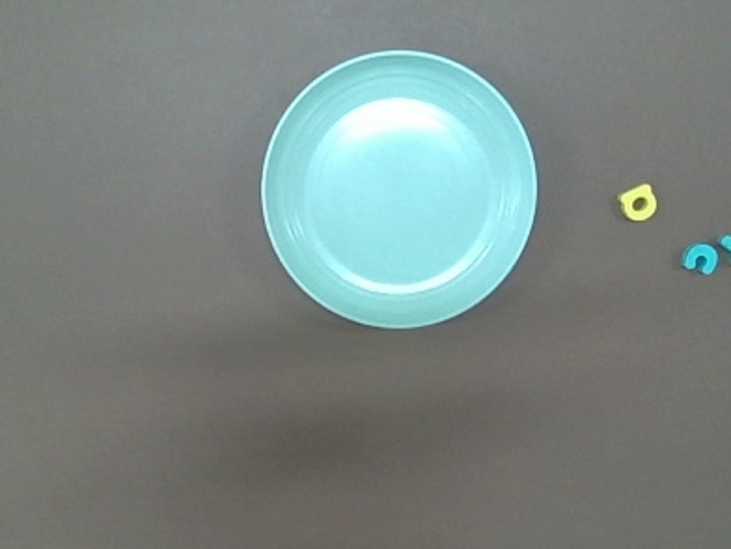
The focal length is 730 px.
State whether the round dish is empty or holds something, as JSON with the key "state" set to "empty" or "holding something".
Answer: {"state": "empty"}
Distance from camera to the green plate seen at 398,191: does it exceed 98 centimetres?
Answer: no
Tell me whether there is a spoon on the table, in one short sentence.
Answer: No, there is no spoon in view.
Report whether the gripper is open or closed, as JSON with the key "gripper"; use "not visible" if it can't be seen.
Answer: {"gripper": "not visible"}
